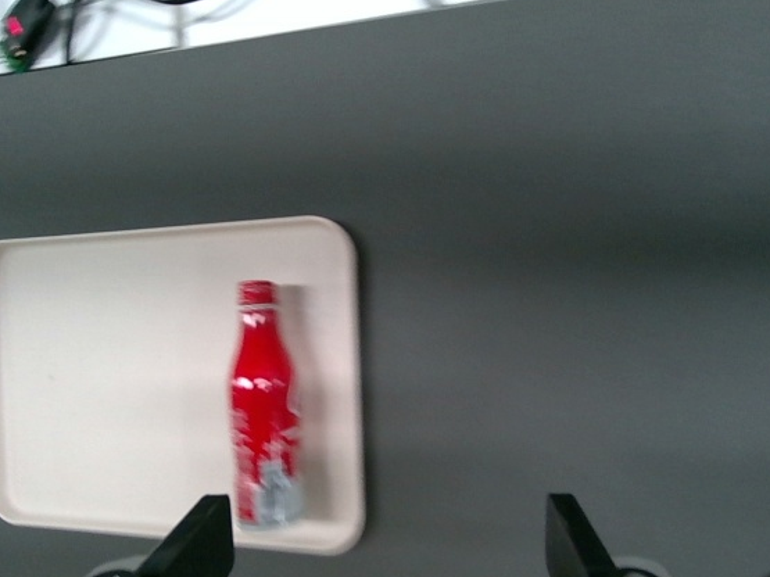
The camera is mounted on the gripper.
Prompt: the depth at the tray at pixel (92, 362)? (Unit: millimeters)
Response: about 488 mm

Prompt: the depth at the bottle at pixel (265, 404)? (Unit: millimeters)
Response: about 406 mm

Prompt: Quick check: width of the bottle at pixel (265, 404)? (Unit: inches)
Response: about 2.0 in

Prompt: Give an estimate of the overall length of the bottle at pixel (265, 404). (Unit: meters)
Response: about 0.192 m

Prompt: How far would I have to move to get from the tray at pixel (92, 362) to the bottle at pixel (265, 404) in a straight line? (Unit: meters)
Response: about 0.202 m

